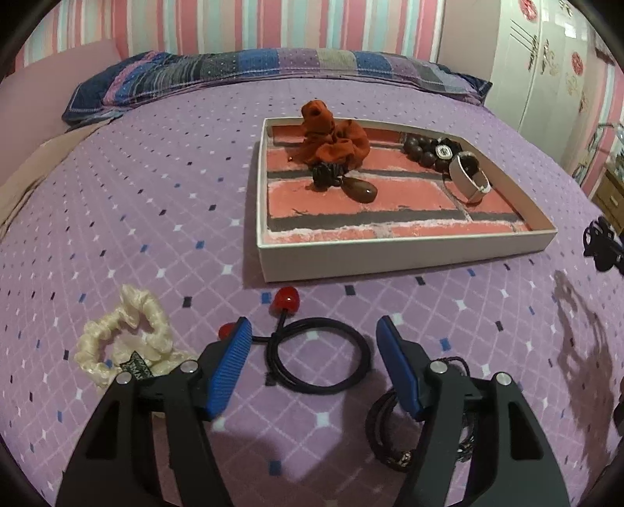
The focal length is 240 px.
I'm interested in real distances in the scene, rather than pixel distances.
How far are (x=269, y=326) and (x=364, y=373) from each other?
6.0cm

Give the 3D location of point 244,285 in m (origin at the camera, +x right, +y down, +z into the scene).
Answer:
(-0.044, 0.019, 0.151)

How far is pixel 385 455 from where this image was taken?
0.081 metres

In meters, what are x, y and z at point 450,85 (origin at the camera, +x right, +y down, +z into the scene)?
(0.713, -0.885, 0.857)

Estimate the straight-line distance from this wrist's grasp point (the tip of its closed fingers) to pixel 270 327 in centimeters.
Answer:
2.5

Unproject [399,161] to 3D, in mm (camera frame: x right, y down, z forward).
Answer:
(114, -123, 283)

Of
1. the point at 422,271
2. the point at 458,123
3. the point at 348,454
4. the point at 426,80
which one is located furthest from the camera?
the point at 426,80

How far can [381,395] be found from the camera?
10.9 centimetres

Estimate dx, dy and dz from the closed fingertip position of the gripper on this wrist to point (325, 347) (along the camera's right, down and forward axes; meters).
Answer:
(0.007, 0.016, -0.003)

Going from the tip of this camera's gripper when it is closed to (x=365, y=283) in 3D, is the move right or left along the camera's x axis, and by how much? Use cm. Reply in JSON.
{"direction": "right", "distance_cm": 3.5}

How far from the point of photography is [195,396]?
0.199 ft

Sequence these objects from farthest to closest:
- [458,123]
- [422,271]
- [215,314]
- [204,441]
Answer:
[458,123] → [422,271] → [215,314] → [204,441]

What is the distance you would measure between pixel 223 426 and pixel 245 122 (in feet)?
1.392

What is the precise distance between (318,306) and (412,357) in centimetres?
7.4

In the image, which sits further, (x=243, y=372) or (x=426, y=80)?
(x=426, y=80)

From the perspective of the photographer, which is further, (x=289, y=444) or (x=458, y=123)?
(x=458, y=123)

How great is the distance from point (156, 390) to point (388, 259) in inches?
5.61

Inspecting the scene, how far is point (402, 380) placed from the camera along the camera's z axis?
0.075 meters

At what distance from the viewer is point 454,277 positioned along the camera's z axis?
160mm

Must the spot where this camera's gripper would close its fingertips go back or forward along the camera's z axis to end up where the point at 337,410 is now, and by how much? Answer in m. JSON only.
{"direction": "back", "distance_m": 0.027}

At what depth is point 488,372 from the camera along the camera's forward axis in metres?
0.110

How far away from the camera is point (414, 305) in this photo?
145mm

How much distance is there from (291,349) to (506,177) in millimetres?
355

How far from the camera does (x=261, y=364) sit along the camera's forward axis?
11.8 cm

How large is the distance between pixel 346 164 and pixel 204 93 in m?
0.743

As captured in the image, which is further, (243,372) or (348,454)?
(243,372)

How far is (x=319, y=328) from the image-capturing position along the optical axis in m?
0.135
